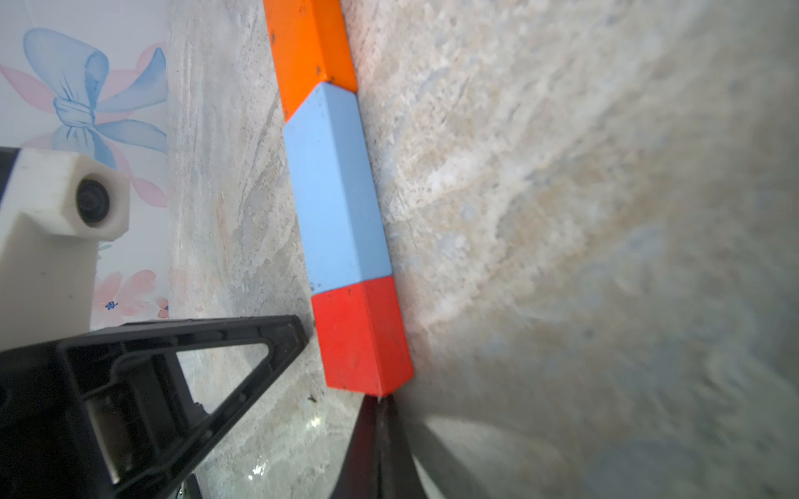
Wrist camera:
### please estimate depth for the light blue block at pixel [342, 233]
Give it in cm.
From the viewpoint of this photo, the light blue block at pixel [342, 233] is 8.5 centimetres away.

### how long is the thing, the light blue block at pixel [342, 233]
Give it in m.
The true length of the light blue block at pixel [342, 233], not its pixel size, is 0.059 metres.

